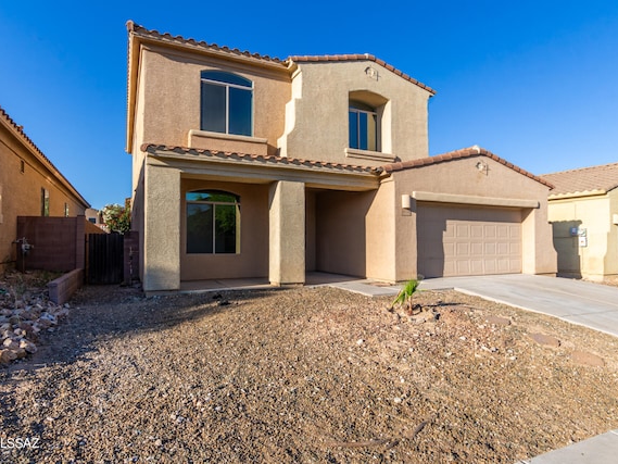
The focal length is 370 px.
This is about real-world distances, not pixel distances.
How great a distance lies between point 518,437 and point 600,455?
0.56 metres

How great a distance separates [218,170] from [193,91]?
315 centimetres

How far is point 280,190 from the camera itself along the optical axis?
985cm

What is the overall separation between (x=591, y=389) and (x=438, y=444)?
2.52 metres

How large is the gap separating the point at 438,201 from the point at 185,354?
29.8 ft

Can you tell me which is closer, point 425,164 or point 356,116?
point 425,164

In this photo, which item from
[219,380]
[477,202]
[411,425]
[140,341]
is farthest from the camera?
[477,202]

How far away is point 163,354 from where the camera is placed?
181 inches

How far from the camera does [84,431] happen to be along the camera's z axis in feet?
9.38

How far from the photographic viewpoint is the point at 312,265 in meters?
14.2

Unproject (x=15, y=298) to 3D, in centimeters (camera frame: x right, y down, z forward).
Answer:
(-546, 123, 659)

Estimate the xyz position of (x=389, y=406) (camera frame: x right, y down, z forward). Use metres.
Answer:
(0.78, 1.71, 3.62)

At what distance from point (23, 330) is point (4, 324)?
17.3 inches

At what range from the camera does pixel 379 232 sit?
1111 cm

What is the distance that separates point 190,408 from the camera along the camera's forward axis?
10.9 ft

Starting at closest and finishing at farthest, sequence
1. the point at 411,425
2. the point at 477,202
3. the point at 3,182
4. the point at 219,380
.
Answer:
the point at 411,425
the point at 219,380
the point at 3,182
the point at 477,202

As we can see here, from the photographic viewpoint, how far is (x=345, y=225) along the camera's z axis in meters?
12.7

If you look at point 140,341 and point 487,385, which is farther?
point 140,341

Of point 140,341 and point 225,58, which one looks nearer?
point 140,341

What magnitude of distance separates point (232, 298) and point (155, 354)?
11.8ft

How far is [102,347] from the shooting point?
4.87 meters

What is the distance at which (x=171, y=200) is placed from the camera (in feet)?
28.4

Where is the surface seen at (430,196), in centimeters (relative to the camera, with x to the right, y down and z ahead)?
(364, -108, 1112)
